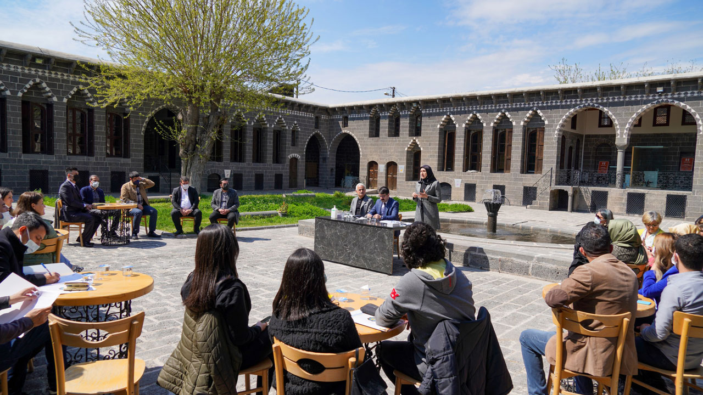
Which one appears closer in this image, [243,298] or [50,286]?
[243,298]

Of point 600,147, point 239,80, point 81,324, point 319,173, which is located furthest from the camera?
point 319,173

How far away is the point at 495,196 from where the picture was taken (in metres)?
22.2

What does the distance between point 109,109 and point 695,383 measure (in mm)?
22412

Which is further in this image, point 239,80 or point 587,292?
point 239,80

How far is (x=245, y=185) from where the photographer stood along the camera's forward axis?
2620cm

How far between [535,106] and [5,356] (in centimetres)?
2314

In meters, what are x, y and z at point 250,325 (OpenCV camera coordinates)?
(-1.09, 1.38, 4.93)

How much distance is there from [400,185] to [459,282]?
2469 cm

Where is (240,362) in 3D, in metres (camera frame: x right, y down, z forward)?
(-0.70, 1.03, 2.86)

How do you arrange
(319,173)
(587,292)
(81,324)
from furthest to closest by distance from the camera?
(319,173)
(587,292)
(81,324)

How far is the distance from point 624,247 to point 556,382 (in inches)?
124

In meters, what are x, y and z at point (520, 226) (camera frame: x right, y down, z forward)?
(4.86, 0.83, 13.08)

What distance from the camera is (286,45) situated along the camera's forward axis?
16781mm

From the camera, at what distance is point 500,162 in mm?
24484

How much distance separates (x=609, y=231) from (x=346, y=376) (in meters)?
4.58

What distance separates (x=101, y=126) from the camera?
66.0ft

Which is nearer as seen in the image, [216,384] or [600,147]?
[216,384]

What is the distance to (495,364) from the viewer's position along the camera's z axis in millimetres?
2756

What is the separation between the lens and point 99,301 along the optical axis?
329 cm

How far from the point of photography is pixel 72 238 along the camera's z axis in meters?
9.73

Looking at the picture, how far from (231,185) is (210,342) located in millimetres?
23462

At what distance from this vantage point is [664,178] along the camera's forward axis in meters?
20.2
